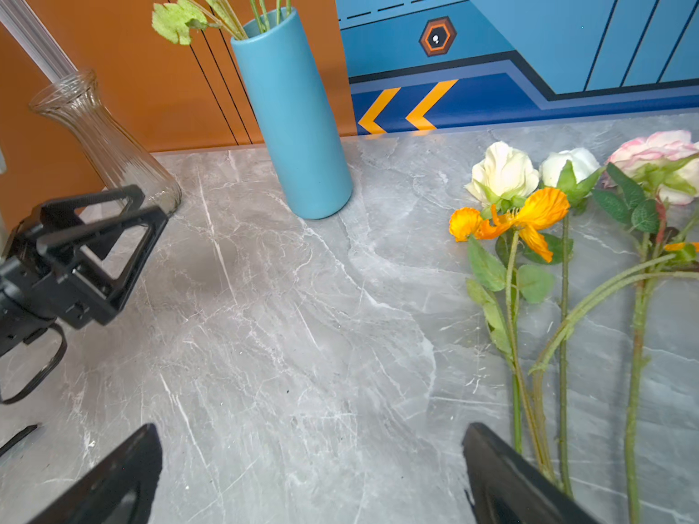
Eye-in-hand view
Suppose the robot spins its wrist half a turn around the camera's viewing axis. Would the orange flower at column 674, row 248 then appear left or right of the blue vase?

Left

A list of the two items meant to run from left to right was accidentally written right to left. Which item heads that mistaken list, the orange flower at column 674, row 248 or the blue vase?

The orange flower

